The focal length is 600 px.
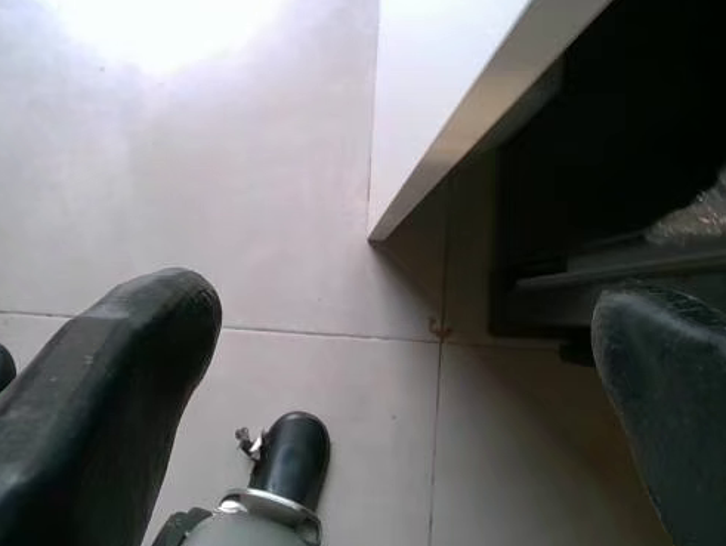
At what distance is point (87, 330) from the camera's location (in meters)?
0.07

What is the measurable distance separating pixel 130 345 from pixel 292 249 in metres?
0.60

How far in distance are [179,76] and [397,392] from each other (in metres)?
0.43

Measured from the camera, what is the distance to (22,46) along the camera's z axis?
0.66m

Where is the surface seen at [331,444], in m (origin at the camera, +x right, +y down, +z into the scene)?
(-0.035, 0.190, 0.664)

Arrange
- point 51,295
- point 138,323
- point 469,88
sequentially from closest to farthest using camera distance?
point 138,323
point 469,88
point 51,295

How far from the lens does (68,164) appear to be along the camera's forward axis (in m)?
0.66

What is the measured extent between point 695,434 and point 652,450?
0.041ft

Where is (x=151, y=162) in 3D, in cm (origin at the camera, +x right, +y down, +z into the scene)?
(-24.0, -12.6, 66.6)

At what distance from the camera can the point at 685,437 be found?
0.08m

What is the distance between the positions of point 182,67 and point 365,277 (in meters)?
0.32

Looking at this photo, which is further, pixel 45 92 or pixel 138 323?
pixel 45 92

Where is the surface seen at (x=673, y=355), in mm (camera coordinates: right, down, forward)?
(42, 11, 82)

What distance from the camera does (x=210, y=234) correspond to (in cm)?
66.7

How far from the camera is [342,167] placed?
2.216 ft

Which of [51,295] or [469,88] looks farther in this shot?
[51,295]

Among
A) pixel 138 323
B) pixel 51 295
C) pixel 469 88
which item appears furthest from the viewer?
pixel 51 295

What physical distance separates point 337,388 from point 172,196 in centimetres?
28.5

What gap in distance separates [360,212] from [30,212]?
37.1 centimetres

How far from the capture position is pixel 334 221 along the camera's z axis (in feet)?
2.21

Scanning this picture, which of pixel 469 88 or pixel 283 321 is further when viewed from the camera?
pixel 283 321

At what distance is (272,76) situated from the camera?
67.6 centimetres

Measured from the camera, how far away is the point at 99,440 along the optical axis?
0.202 feet
